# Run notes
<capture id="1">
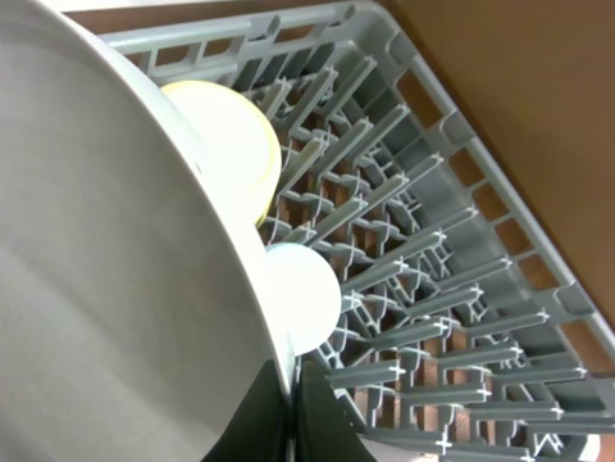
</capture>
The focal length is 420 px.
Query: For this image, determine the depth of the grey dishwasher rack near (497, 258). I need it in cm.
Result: 39.8 cm
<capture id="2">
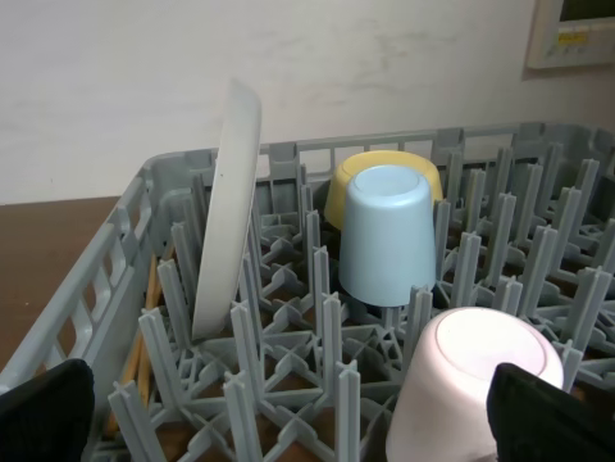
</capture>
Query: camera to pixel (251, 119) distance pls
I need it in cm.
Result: 23.9 cm
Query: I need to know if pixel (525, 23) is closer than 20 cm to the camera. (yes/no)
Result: No
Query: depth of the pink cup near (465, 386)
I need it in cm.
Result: 17.2 cm
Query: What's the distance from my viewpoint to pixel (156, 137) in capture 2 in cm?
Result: 58.3 cm
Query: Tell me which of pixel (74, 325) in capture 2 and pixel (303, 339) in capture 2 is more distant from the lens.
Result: Pixel (303, 339) in capture 2
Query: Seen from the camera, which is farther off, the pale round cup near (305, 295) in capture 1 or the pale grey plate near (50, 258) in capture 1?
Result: The pale round cup
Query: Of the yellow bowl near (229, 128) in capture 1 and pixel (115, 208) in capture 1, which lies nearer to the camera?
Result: Pixel (115, 208) in capture 1
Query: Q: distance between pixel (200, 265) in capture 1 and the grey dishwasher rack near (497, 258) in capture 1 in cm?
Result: 35.1 cm
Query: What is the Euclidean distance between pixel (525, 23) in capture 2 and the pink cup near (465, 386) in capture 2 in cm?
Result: 55.1 cm
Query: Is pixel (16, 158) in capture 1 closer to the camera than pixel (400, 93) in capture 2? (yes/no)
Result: Yes
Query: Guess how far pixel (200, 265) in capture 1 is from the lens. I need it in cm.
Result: 11.7 cm
